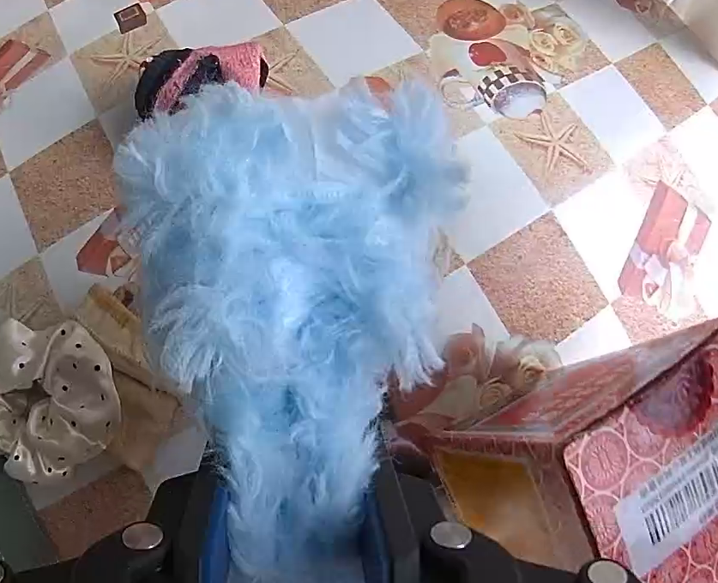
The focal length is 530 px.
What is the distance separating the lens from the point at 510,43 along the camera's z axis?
31.7 cm

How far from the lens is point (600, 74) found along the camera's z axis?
32.1cm

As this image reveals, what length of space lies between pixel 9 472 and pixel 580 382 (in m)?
0.24

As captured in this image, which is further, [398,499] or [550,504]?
[550,504]

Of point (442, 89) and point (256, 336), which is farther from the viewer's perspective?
point (442, 89)

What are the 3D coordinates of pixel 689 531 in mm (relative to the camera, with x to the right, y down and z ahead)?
(85, 58, 103)

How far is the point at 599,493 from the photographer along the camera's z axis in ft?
0.34

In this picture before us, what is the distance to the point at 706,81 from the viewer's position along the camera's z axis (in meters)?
0.33

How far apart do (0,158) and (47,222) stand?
0.06 meters

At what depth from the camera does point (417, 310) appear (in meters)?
0.10

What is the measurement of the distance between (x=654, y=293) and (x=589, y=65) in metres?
0.16

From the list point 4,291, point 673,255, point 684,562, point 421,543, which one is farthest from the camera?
point 673,255

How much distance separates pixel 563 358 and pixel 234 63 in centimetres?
22.9

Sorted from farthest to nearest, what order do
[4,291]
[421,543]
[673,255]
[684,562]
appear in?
[673,255]
[4,291]
[684,562]
[421,543]

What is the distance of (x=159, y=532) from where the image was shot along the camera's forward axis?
7.4cm

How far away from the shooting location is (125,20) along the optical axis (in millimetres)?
294

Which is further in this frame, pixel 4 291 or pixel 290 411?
pixel 4 291

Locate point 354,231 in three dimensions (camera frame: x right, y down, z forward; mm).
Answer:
(-1, -11, 98)

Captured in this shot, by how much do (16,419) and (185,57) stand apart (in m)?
0.20

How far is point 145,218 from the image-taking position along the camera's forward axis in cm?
9.1

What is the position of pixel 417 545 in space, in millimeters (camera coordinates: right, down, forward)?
(10, 41, 78)

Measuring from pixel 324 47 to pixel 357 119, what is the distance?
23.0cm

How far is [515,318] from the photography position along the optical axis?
0.27m
